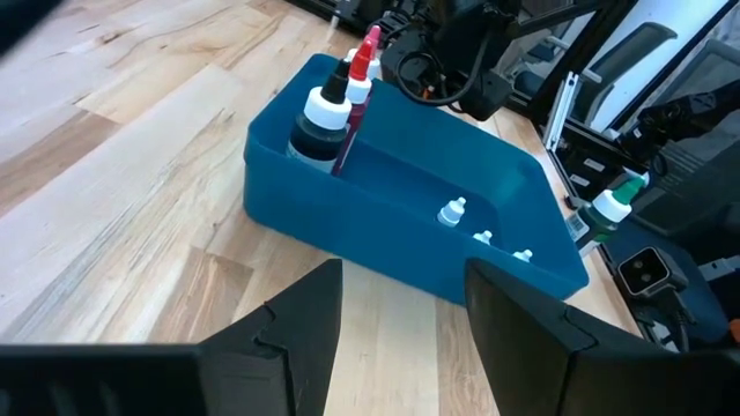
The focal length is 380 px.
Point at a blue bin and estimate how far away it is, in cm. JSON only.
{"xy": [424, 160], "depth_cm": 41.2}
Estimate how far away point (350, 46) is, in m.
0.619
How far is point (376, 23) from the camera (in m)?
0.642
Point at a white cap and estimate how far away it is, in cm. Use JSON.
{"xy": [327, 114], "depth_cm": 22.7}
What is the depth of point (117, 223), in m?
0.222
